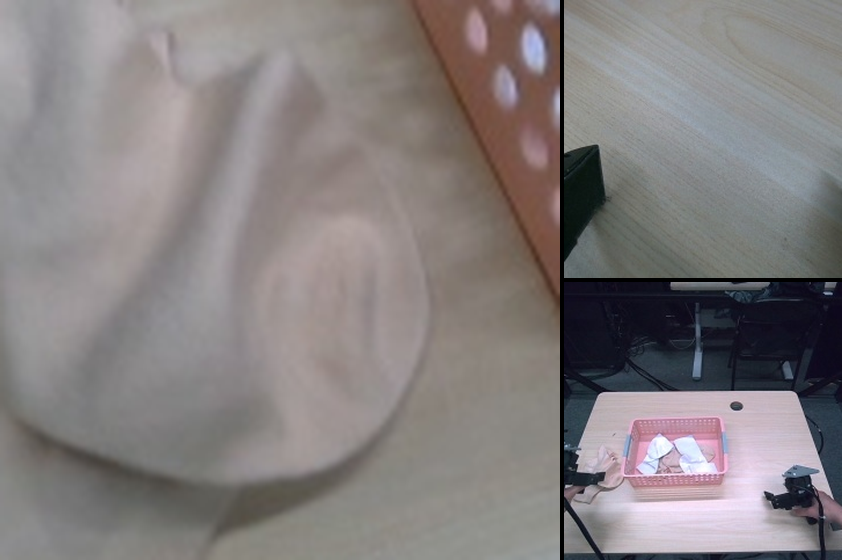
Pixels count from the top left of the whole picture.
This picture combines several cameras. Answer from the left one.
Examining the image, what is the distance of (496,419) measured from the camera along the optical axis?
0.669 ft

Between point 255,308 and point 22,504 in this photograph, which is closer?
point 22,504

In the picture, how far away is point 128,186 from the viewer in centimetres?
20.7

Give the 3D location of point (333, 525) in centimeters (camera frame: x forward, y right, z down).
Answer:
(19.1, 1.1, 5.3)

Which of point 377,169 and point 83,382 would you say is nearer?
point 83,382

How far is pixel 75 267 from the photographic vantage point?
19.9 centimetres

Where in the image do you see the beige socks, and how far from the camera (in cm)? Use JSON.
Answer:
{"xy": [132, 398], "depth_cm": 19.3}

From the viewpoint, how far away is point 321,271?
208mm

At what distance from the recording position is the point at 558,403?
0.207 metres

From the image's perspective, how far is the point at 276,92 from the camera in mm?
221

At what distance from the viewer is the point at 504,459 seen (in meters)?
0.201

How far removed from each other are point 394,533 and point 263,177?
0.283ft

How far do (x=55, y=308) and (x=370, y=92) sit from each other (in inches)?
3.72

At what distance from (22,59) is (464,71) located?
10.7 centimetres

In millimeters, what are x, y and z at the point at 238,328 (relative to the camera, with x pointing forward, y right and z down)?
(201, -10, 11)

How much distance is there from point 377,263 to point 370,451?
4.4cm

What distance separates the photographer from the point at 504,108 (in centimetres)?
20.6
